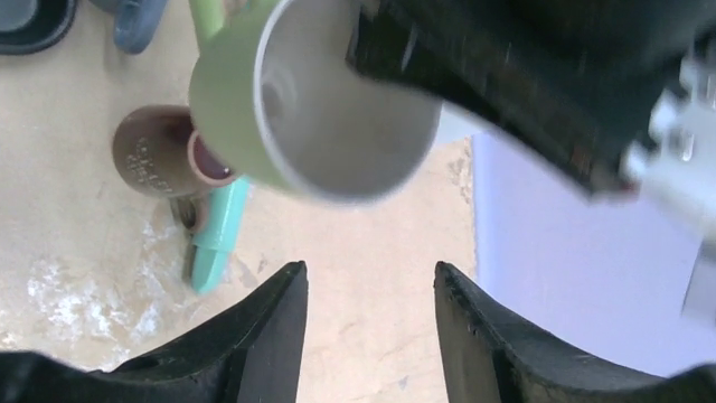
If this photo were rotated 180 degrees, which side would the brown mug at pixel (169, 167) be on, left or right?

right

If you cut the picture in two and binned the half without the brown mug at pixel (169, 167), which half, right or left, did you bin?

right

